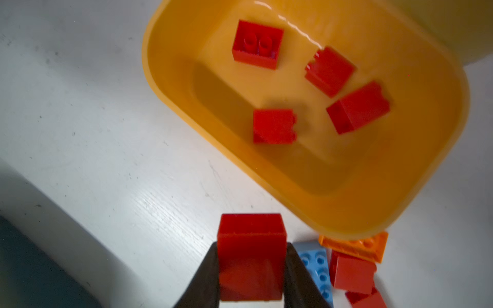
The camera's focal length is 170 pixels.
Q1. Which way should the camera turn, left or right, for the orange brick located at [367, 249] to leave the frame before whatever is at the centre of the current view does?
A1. left

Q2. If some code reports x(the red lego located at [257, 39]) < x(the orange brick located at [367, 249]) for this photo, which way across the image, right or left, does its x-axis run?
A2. right

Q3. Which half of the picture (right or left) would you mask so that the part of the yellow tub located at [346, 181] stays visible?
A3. left

